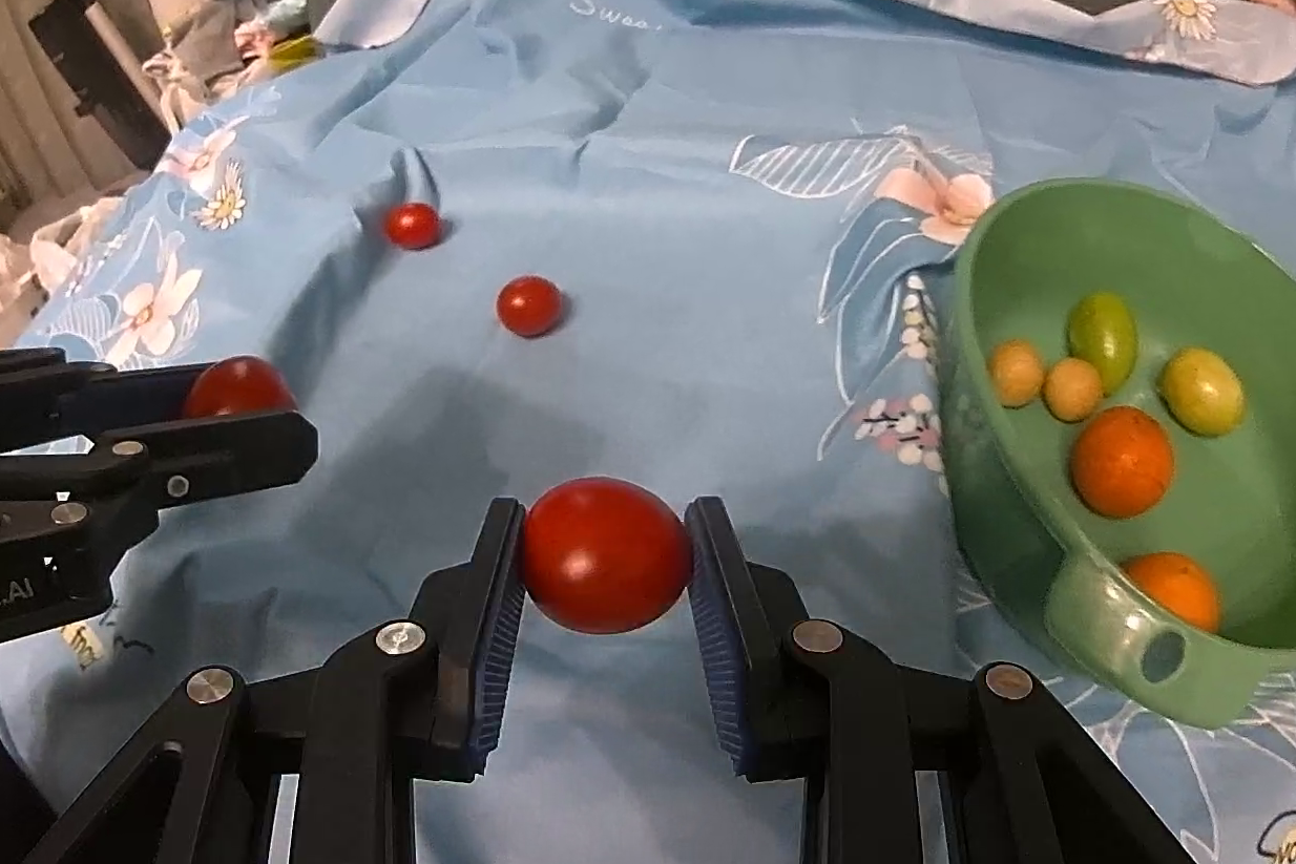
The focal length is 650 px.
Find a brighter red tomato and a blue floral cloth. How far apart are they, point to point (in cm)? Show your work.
Brighter red tomato: pixel (606, 555), depth ≈ 10.2 cm
Blue floral cloth: pixel (746, 152), depth ≈ 32.3 cm
Gap in the image plane ≈ 15.5 cm
Depth gap = 32.3 - 10.2 = 22.1 cm
Straight-line distance = √(gap in the image plane² + depth gap²) = √(15.5² + 22.1²) = 27.0 cm
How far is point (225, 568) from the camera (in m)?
0.190
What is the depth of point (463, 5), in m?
0.547
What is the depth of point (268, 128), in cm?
44.9
